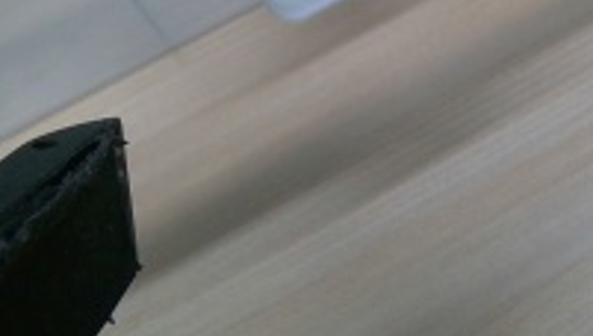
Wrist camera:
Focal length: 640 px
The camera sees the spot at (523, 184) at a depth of 17 cm.
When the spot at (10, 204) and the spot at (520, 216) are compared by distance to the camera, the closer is the spot at (10, 204).
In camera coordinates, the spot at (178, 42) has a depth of 20 cm.
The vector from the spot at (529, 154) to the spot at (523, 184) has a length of 1 cm.
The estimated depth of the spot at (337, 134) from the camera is 18 cm.
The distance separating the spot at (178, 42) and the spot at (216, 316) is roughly 8 cm.
